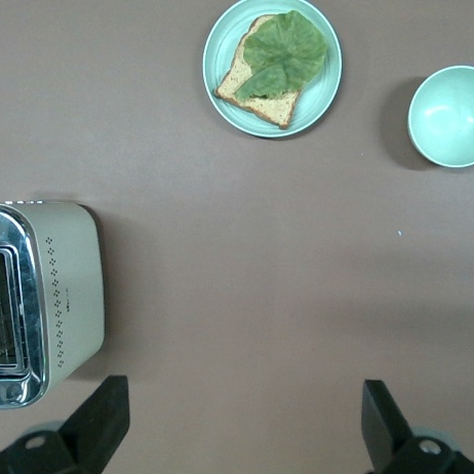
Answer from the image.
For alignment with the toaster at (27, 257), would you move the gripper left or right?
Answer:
Left
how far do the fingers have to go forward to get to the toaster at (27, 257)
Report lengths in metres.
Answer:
0.294m
